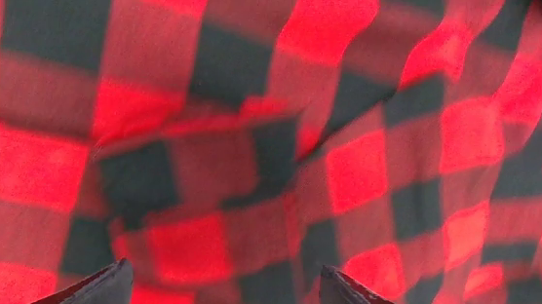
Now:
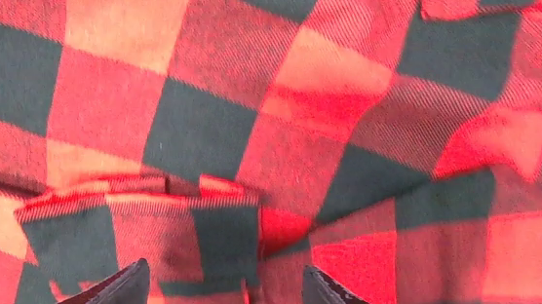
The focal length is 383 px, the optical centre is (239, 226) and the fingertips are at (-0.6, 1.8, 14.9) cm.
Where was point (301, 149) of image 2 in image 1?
[310, 70]
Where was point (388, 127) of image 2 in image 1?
[370, 47]
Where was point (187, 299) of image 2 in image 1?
[239, 211]
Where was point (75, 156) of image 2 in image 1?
[127, 94]
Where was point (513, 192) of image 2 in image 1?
[454, 89]
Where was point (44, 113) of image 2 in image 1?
[96, 57]
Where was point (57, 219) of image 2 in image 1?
[126, 154]
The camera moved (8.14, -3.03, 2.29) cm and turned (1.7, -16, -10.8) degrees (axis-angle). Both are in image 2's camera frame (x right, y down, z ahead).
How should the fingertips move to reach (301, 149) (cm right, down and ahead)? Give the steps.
Match in image 1: (310, 70)
Lens distortion: small
With the camera's turn undone = (310, 70) rotated by (-1.7, 16, 10.8) degrees = (459, 95)
Shift in x = 459 − 301 = 158 px
Pixels from centre = 459 − 239 = 220 px
Depth = (focal length × move right − pixels from centre × move ahead) / shift = (383 × 8.14 − 220 × 2.29) / 158 = (3117.62 − 503.8) / 158 = 2613.82 / 158 = 16.5 cm
Right of the camera = (x − centre x) × depth / focal length = (301 − 239) × 16.5 / 383 = 2.7 cm
Down from the camera = (y − centre y) × depth / focal length = (149 − 226) × 16.5 / 383 = -3.3 cm
From the fingertips = (right, down, depth) − fingertips = (2.7, -3.3, 16.5) − (-0.6, 1.8, 14.9) = (3.3, -5.1, 1.6) cm
If I closed now, would that point be between the fingertips? no
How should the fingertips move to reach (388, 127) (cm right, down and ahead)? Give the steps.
Match in image 1: (370, 47)
Lens distortion: small
With the camera's turn undone = (370, 47) rotated by (-1.7, 16, 10.8) degrees = (540, 75)
Shift in x = 540 − 388 = 152 px
Pixels from centre = 540 − 239 = 301 px
Depth = (focal length × move right − pixels from centre × move ahead) / shift = (383 × 8.14 − 301 × 2.29) / 152 = (3117.62 − 689.29) / 152 = 2428.33 / 152 = 16.0 cm
Right of the camera = (x − centre x) × depth / focal length = (388 − 239) × 16.0 / 383 = 6.2 cm
Down from the camera = (y − centre y) × depth / focal length = (127 − 226) × 16.0 / 383 = -4.1 cm
From the fingertips = (right, down, depth) − fingertips = (6.2, -4.1, 16.0) − (-0.6, 1.8, 14.9) = (6.8, -5.9, 1.1) cm
If I closed now, would that point be between the fingertips? no
